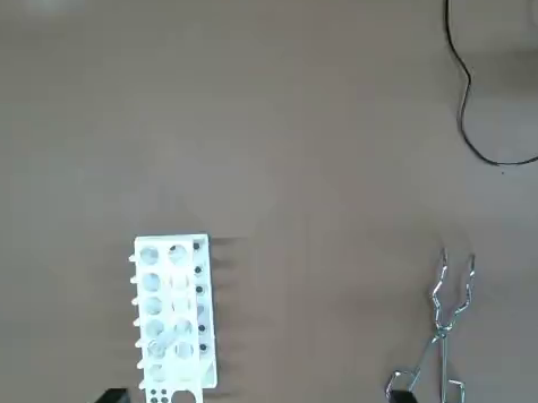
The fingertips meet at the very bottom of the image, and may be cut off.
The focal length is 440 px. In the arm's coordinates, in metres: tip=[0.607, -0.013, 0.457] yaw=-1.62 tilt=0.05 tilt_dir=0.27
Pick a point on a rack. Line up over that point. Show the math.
Rack: pixel (173, 326)
Going straight down, the gripper lands at: (290, 263)
Error right in the image ≈ -0.140 m
Error up in the image ≈ -0.066 m
Image right, in the arm's axes = (cos(yaw), sin(yaw)) = (cos(-1.62), sin(-1.62)) = (-0.049, -0.999)
Image up, in the arm's axes = (-sin(yaw), cos(yaw)) = (0.999, -0.049)
Move = error right · image right + error up · image up = -0.140 · (-0.049, -0.999) + (-0.066) · (0.999, -0.049) = (-0.059, 0.143) m
Goal = tip + move = (0.607, -0.013) + (-0.059, 0.143) = (0.548, 0.130) m
Distance to move = √((-0.059)² + 0.143²) = 0.155 m
Lined up before the move (within 0.02 m)? 0.155 ≥ 0.02, so no
